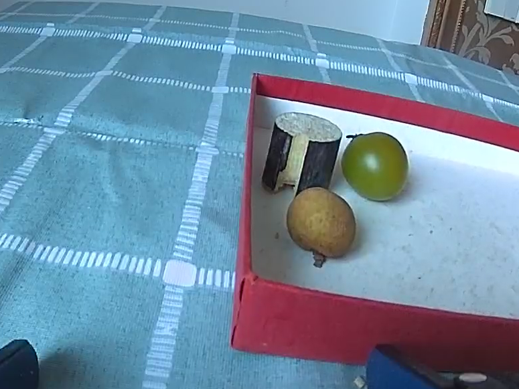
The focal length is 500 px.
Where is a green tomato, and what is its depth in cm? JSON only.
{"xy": [376, 160], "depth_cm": 22.9}
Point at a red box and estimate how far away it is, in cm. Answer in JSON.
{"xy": [275, 317], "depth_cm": 14.9}
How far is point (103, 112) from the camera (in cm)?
30.3
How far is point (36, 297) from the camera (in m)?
0.176
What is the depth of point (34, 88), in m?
0.331
